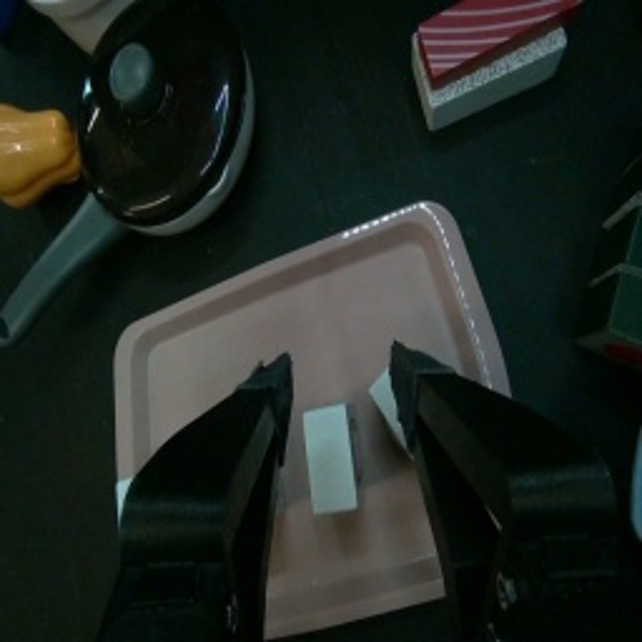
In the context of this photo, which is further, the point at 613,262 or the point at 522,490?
the point at 613,262

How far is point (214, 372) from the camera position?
8.89 inches

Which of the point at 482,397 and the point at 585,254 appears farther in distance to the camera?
the point at 585,254

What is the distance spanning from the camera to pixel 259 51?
25.3 centimetres

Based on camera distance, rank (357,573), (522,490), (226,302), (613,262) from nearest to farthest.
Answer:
(522,490), (613,262), (357,573), (226,302)

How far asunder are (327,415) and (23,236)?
246 millimetres

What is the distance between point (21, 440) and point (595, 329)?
12.80 inches

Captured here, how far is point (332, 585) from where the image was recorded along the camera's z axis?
19.3 centimetres

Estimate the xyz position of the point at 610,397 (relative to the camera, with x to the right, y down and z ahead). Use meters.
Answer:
(0.133, 0.027, 0.180)

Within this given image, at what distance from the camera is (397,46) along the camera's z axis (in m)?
0.23

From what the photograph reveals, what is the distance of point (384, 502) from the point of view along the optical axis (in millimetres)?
194

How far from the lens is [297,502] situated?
0.669ft

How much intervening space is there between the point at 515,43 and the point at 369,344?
0.437ft

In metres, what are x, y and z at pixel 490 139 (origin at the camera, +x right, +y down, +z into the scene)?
(0.090, -0.073, 0.211)

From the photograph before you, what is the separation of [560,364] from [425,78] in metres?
0.13

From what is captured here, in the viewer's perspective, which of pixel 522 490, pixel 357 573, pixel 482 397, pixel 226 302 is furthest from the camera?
pixel 226 302

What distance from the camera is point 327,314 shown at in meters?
0.22

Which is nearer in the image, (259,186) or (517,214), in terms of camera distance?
(517,214)

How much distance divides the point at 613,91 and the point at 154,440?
286 millimetres

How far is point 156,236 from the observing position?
0.816 ft

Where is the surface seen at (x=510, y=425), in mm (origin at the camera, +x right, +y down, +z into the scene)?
(42, 18, 88)

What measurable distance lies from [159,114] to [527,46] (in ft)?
0.62

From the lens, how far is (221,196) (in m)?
0.22
